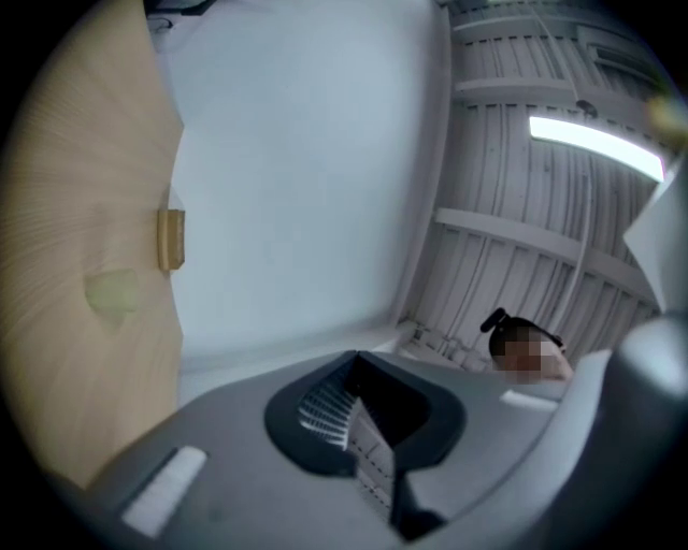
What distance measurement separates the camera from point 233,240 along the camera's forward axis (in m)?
0.650

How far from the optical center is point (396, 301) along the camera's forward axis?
68.26 inches

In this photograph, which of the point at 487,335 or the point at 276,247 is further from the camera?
the point at 487,335

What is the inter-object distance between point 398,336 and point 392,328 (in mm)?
135

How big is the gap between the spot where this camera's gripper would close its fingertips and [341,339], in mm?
1390

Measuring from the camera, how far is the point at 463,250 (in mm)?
1513

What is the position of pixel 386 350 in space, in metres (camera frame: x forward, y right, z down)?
(1.548, 0.366, 0.814)

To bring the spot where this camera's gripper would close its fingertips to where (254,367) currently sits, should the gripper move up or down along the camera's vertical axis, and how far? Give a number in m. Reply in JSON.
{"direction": "down", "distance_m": 0.568}

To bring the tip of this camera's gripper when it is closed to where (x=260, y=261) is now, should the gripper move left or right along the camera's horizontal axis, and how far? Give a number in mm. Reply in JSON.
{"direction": "left", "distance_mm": 469}

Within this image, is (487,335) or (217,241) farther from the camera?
(487,335)

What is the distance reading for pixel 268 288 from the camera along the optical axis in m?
0.834

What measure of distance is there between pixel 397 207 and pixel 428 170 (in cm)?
58.9

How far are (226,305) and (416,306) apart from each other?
75.64 inches

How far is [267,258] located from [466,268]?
1.799 meters

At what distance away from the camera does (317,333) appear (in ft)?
3.883

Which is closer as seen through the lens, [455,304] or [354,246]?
[354,246]

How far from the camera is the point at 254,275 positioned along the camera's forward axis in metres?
0.765

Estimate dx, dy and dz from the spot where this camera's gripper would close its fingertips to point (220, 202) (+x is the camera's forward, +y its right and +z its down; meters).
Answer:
(0.449, -0.572, -0.356)

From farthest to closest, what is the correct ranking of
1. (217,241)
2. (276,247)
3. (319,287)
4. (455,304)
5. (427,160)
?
(455,304) > (427,160) > (319,287) > (276,247) > (217,241)

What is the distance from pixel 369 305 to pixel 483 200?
1590 millimetres

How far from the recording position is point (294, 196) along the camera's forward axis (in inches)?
29.61

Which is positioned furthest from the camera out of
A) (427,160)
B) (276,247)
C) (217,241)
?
(427,160)

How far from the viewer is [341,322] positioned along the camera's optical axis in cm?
130.7

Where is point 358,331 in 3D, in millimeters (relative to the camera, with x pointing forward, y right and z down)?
(1510, 75, 578)

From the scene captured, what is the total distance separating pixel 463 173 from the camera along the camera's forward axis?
140.2 cm

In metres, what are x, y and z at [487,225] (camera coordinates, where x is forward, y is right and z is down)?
(1.122, 1.178, -0.406)

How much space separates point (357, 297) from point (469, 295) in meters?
1.204
